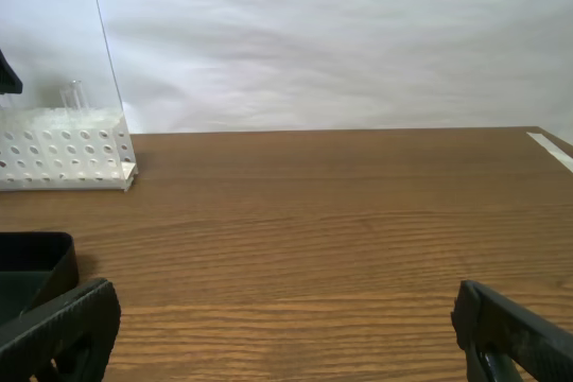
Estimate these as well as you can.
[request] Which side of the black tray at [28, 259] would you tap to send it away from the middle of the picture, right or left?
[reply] right
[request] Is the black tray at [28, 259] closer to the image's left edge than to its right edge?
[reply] yes
